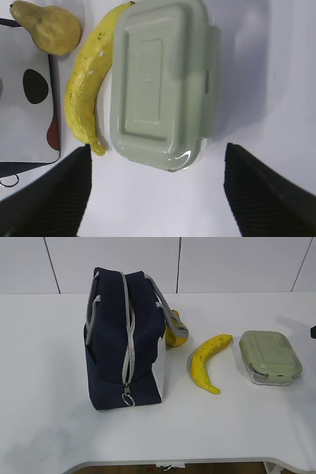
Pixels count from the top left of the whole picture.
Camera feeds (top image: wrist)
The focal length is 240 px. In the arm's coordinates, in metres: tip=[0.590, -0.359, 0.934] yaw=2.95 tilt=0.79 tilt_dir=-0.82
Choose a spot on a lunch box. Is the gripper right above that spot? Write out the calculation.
Lunch box: pixel (160, 84)
Spot straight below the gripper: (239, 138)
Gap right in the image ≈ -0.043 m
Gap up in the image ≈ 0.046 m
Image right, in the arm's axes = (cos(yaw), sin(yaw)) = (cos(2.95), sin(2.95)) = (-0.982, 0.190)
Image up, in the arm's axes = (-sin(yaw), cos(yaw)) = (-0.190, -0.982)
Move = gap right × image right + gap up × image up = -0.043 × (-0.982, 0.190) + 0.046 × (-0.190, -0.982) = (0.033, -0.053) m
Goal = tip + move = (0.590, -0.359) + (0.033, -0.053) = (0.623, -0.412) m
Length of the move = √(0.033² + (-0.053)²) = 0.062 m
Lined up (within 0.02 m)? 0.062 ≥ 0.02, so no
